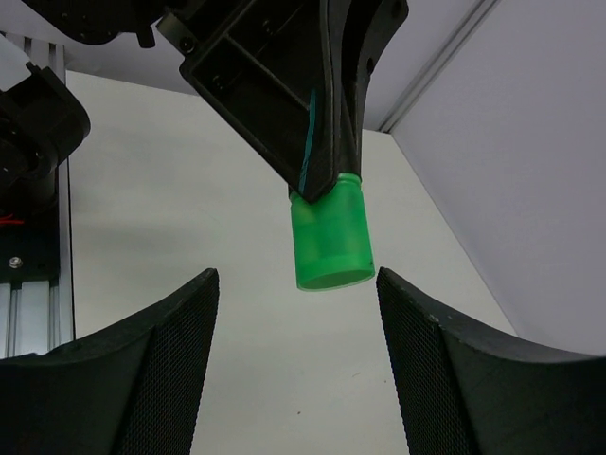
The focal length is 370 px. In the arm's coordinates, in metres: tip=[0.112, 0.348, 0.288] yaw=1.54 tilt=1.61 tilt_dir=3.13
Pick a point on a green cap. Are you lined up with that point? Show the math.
Green cap: at (333, 251)
Spot straight below the gripper: (296, 280)
Error right in the image ≈ -0.006 m, after correcting for the viewing angle (in raw pixels, the point is right of the landing spot)
Error up in the image ≈ -0.013 m, after correcting for the viewing angle (in raw pixels, the point is above the landing spot)
Image right, in the arm's axes = (cos(yaw), sin(yaw)) = (cos(1.54), sin(1.54)) = (0.031, 1.000)
Image up, in the arm's axes = (-sin(yaw), cos(yaw)) = (-1.000, 0.031)
Move = error right × image right + error up × image up = -0.006 × (0.031, 1.000) + (-0.013) × (-1.000, 0.031) = (0.013, -0.006) m
Target = tip + move = (0.112, 0.348) + (0.013, -0.006) = (0.125, 0.342) m
Length of the move = √(0.013² + (-0.006)²) = 0.014 m
Lined up (within 0.02 m)? 0.014 < 0.02, so yes
